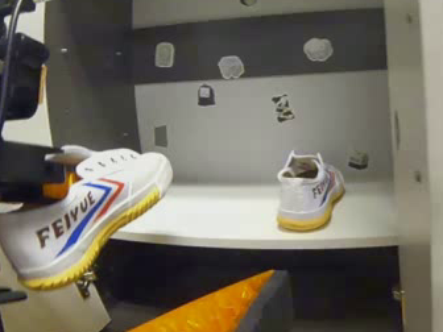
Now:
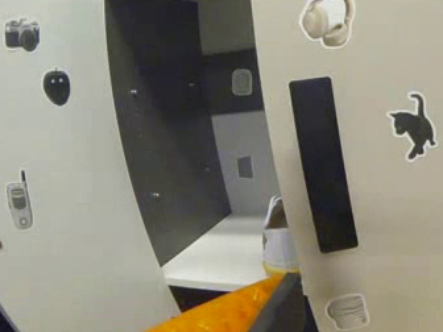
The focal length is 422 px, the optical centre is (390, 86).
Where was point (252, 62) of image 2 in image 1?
[180, 36]
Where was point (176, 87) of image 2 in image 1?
[104, 55]
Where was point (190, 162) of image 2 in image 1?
[110, 126]
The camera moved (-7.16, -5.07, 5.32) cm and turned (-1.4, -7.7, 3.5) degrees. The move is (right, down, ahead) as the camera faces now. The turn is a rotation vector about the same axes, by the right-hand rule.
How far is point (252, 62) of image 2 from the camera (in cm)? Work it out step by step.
In image 1: (180, 36)
Lens distortion: too large to triangulate
Depth by eye ~ 71.0 cm
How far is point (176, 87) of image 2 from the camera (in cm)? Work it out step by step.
In image 1: (104, 55)
Lens distortion: too large to triangulate
Depth by eye ~ 60.6 cm
